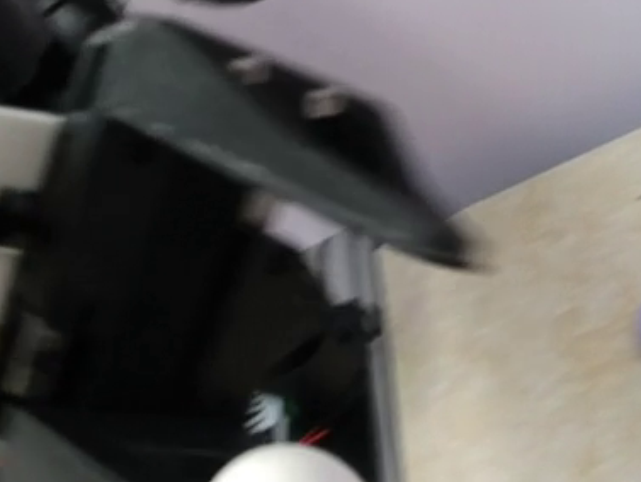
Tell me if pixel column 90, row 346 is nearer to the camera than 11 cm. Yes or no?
No.
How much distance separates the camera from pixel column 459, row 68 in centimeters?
Approx. 73.2 cm.
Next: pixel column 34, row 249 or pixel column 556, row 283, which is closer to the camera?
Pixel column 34, row 249.
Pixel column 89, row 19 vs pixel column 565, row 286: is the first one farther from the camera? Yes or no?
No.
